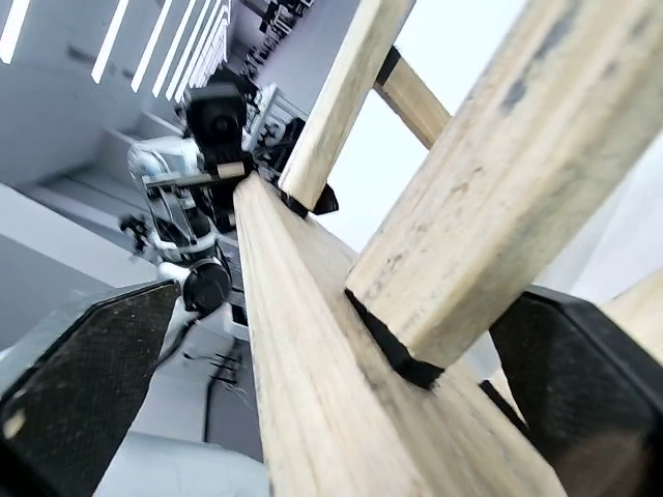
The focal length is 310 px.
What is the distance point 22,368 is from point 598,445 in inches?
3.65

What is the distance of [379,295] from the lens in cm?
7.4

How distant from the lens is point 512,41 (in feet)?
0.223

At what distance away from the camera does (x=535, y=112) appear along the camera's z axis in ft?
0.200

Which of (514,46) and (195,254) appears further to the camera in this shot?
(195,254)

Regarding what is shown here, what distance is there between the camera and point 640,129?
2.17 inches

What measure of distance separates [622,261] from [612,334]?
0.555 ft

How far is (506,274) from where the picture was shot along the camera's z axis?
0.065m

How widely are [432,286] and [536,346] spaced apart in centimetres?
2.7

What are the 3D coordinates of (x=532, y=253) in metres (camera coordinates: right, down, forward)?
(0.042, -0.003, 0.064)

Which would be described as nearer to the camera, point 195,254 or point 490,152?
point 490,152

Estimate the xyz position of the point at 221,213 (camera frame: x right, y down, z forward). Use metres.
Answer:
(-0.091, -0.045, 0.264)

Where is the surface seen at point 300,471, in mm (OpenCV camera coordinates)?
(-5, 35, 54)

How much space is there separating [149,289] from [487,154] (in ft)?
0.290

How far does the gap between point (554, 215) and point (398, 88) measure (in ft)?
0.590

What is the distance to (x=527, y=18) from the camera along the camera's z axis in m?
0.067

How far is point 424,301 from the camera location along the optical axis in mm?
61

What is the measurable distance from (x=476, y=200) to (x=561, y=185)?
0.58 inches

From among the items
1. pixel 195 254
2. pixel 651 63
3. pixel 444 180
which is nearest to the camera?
pixel 651 63

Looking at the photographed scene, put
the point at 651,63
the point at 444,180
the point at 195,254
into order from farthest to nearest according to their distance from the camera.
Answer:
the point at 195,254, the point at 444,180, the point at 651,63

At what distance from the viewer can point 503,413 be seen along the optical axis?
9.6 cm

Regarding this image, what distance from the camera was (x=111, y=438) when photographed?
68 mm
